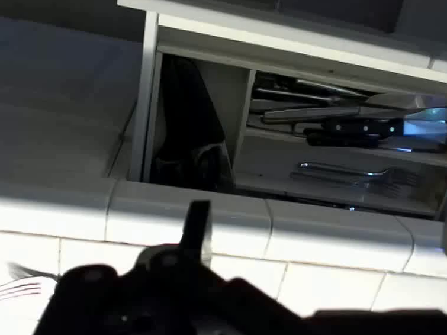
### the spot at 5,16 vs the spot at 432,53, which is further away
the spot at 5,16

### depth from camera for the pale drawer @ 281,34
0.435 m

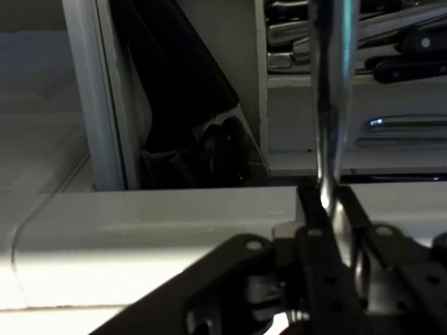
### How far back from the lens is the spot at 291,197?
0.242 m

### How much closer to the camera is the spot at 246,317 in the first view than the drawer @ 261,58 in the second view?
0.234 m

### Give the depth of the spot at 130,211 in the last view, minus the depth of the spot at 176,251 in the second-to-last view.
0.114 m

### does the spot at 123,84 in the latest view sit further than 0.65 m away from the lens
no

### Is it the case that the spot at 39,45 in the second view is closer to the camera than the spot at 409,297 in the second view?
no

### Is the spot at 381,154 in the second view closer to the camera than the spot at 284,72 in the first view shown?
yes

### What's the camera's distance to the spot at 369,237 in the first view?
0.444 m

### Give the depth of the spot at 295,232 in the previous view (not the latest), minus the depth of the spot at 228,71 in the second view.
0.094 m

